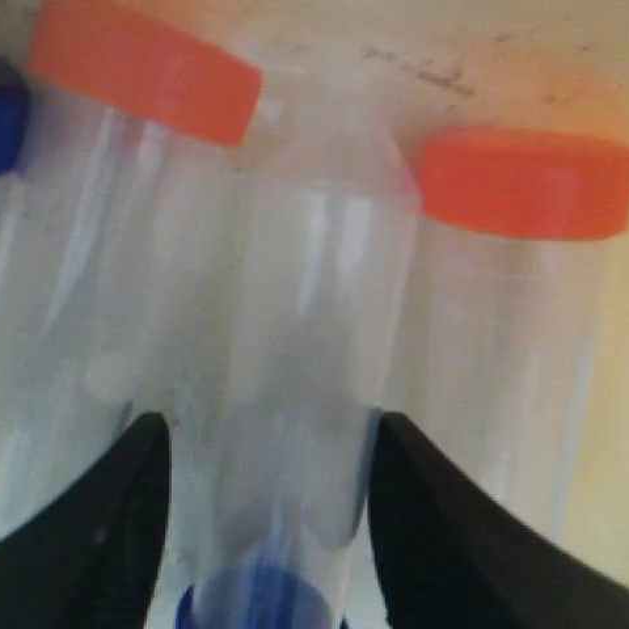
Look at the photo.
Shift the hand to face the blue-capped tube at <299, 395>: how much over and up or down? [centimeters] 0.5 cm right, 1.4 cm up
